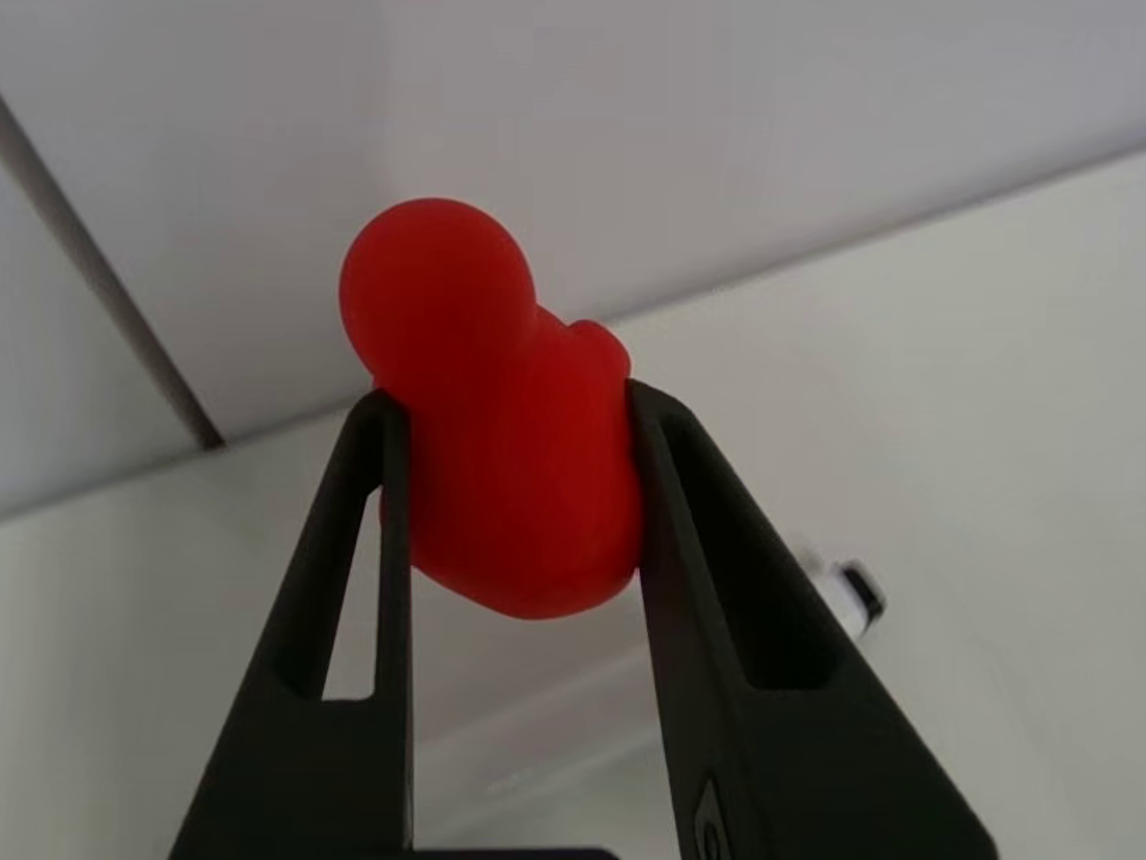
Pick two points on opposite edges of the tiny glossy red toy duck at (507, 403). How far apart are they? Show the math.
Real span: about 3.2 cm
Edges: (411, 432), (631, 366)
Apparent span = sqrt((631 - 411)^2 + (432 - 366)^2) = 230 px
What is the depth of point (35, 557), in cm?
22.0
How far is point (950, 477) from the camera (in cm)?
20.5
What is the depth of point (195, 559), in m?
0.216
